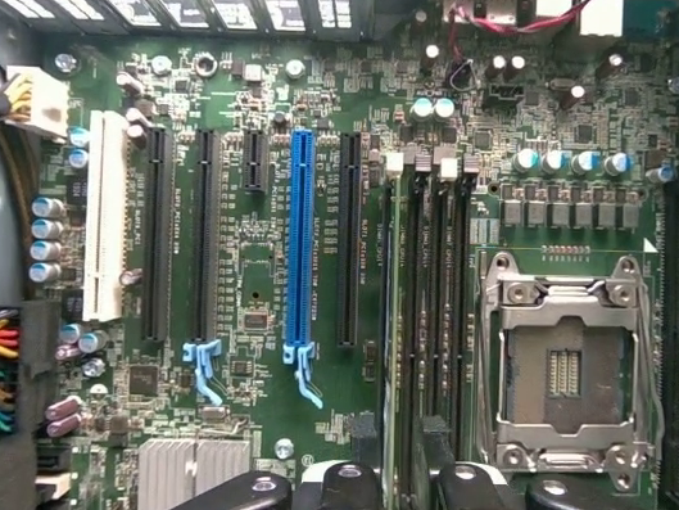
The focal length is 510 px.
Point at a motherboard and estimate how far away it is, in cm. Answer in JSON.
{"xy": [326, 244], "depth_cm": 22.1}
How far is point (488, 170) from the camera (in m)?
0.223
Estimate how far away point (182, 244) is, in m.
0.220
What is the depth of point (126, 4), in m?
0.198
